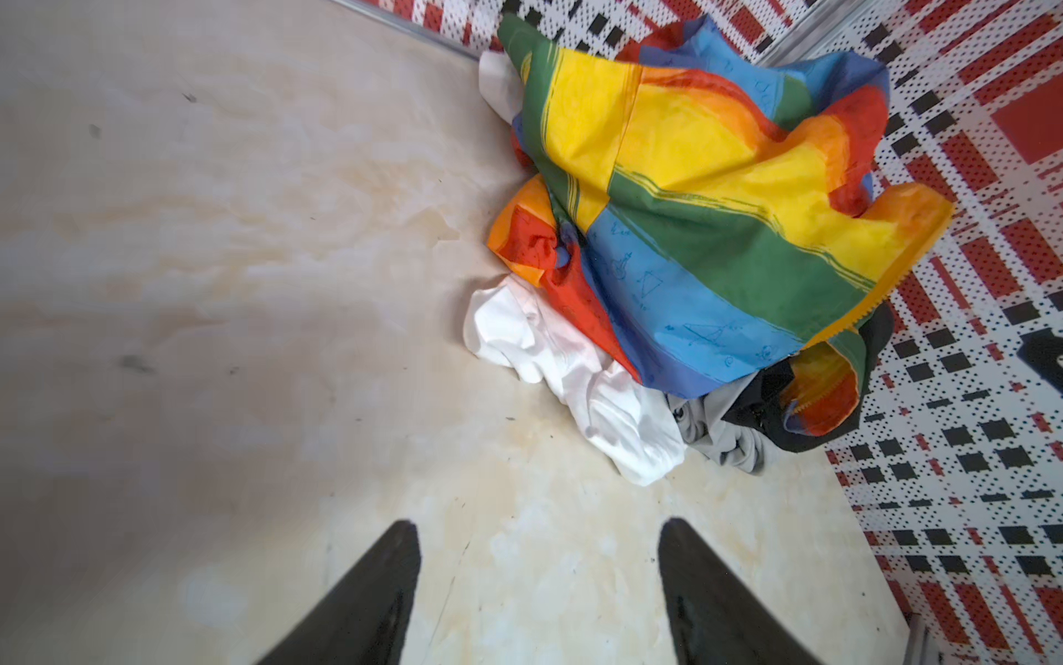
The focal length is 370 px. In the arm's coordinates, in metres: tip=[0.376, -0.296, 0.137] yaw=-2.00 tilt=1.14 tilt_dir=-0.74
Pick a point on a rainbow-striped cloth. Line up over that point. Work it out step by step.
Rainbow-striped cloth: at (690, 172)
Going straight down, the gripper lands at: (392, 567)
Offset right in the picture ≈ 0.105 m
Offset up in the picture ≈ 0.199 m
Picture right, in the arm's axes = (cos(yaw), sin(yaw)) = (cos(-2.00), sin(-2.00)) = (-0.416, -0.909)
Picture up, in the arm's axes = (-sin(yaw), cos(yaw)) = (0.909, -0.416)
Move = offset right * picture right + offset up * picture up = 0.105 * (-0.416, -0.909) + 0.199 * (0.909, -0.416) = (0.137, -0.178) m
New position = tip + move = (0.376, -0.296) + (0.137, -0.178) = (0.513, -0.474) m
Length of the move = sqrt(0.137^2 + (-0.178)^2) = 0.225 m
Lined up to begin with (within 0.02 m)? 0.225 >= 0.02, so no
